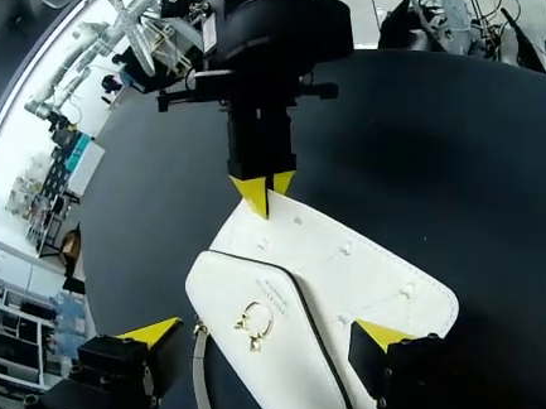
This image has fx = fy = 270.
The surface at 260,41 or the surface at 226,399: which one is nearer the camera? surface at 260,41
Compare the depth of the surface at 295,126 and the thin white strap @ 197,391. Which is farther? surface at 295,126
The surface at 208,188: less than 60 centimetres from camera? yes
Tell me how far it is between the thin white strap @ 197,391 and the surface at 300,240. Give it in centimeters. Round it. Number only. 20
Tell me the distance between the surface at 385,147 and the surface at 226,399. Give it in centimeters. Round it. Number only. 29
